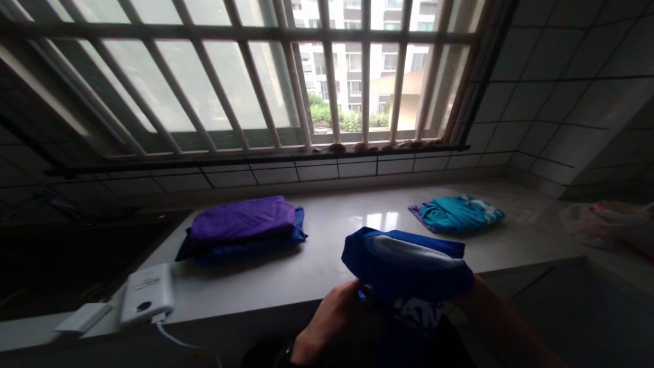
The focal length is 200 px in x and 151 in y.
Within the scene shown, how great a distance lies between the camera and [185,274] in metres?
0.459

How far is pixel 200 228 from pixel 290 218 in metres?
0.190

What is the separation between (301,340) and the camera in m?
0.243

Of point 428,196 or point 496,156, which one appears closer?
point 428,196

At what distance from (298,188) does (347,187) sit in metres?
0.193

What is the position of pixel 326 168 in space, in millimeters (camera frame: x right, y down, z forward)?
(1, -72, 778)

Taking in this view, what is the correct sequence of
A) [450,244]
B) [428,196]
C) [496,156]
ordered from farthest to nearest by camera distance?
[496,156]
[428,196]
[450,244]

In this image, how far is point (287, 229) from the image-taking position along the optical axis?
1.588ft

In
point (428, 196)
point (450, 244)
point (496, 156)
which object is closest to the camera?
point (450, 244)

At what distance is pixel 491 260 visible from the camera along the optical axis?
40.0 cm

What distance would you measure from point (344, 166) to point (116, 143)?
2.233 feet

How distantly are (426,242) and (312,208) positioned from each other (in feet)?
2.001

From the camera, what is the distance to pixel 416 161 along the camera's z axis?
2.570 ft

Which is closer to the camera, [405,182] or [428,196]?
[428,196]

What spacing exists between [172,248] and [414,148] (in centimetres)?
85.4

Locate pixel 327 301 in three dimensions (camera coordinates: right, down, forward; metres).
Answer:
(-0.001, 0.246, 0.292)

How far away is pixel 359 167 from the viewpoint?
78.1cm

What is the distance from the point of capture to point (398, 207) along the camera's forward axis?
0.679 m

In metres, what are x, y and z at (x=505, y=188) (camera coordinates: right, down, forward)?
(0.679, 0.016, 0.684)

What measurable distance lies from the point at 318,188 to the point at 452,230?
521 millimetres

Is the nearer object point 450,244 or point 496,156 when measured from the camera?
point 450,244

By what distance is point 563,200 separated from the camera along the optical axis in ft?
1.911

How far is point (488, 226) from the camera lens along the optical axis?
0.480 metres
